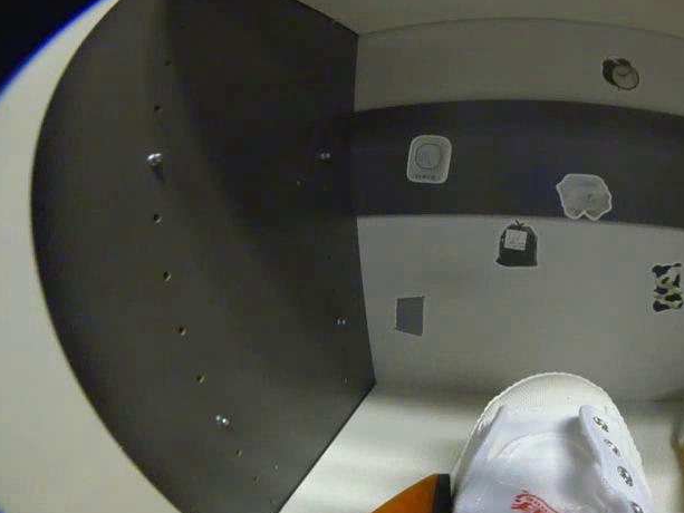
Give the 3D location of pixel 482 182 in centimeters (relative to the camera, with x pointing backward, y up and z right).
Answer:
(-27.2, 7.2, 11.0)

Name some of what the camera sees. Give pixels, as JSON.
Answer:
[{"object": "white shoe", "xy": [552, 468]}]

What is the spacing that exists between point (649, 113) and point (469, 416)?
35.6 cm

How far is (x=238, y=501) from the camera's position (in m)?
0.177

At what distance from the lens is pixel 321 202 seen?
28.6 cm

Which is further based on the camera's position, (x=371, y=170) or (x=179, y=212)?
(x=371, y=170)

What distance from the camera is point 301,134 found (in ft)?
0.829

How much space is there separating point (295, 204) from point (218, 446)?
7.34 inches

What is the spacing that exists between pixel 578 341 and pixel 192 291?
0.309 m

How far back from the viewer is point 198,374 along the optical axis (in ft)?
0.580

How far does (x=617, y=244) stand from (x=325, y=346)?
0.264 metres

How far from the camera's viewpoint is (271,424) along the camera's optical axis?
0.735 feet

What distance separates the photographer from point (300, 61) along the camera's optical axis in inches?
9.14

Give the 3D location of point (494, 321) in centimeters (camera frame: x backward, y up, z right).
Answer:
(-29.5, -6.6, 13.7)

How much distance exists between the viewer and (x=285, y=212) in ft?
0.811

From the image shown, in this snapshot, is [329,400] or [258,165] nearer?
[258,165]

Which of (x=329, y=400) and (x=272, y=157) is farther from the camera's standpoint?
(x=329, y=400)

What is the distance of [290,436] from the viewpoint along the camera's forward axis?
0.788 ft
